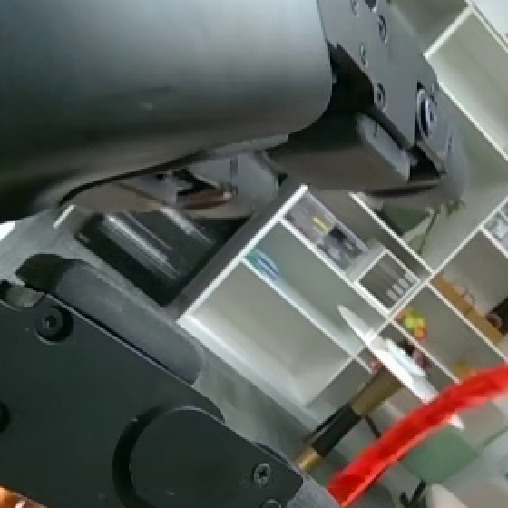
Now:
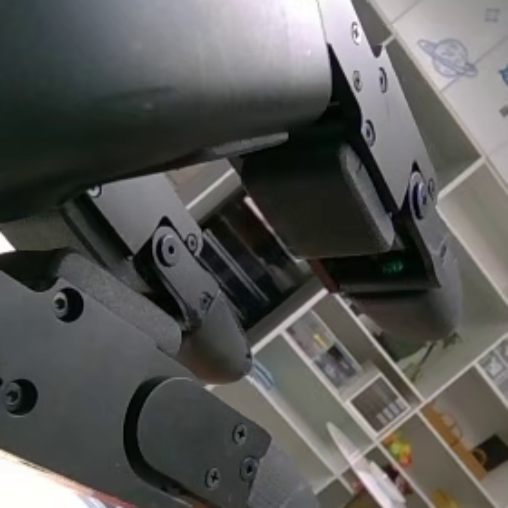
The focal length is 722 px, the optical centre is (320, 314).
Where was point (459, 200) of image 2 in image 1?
[450, 57]
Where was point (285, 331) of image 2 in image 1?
[284, 218]
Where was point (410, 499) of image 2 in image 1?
[430, 372]
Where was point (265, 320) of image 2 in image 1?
[263, 210]
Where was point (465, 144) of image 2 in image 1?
out of view
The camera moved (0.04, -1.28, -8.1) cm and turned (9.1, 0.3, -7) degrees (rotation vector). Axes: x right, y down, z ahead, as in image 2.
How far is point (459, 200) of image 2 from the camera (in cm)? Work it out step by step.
Match in image 1: (450, 57)
Lens distortion: small
Corrected for the turn = (450, 57) rotated by (-9.1, -0.3, 7) degrees = (463, 197)
Parallax in x = 463 - 459 = 4 px, too small to triangulate
Depth by eye: about 362.0 cm
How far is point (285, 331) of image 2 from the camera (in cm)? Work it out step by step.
Match in image 1: (284, 218)
Lens distortion: small
Corrected for the turn = (284, 218) rotated by (-9.1, -0.3, 7) degrees = (285, 329)
Parallax in y = 329 - 331 = -2 px, too small to triangulate
Depth by eye: about 361.6 cm
